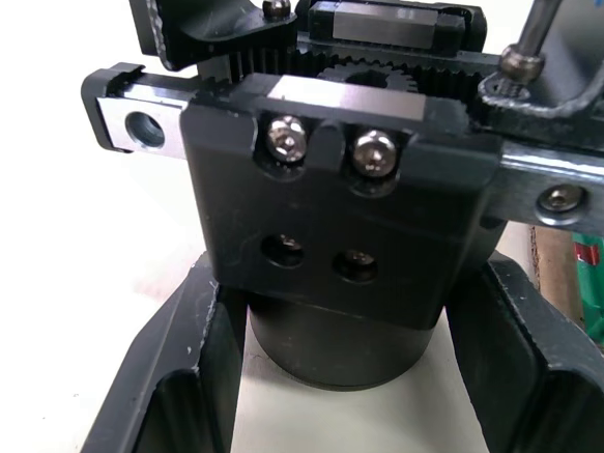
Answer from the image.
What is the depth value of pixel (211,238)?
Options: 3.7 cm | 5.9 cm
5.9 cm
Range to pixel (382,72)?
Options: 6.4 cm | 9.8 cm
6.4 cm
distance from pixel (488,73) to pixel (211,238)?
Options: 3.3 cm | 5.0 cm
5.0 cm
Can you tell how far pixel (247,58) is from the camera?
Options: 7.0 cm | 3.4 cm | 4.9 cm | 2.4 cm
7.0 cm
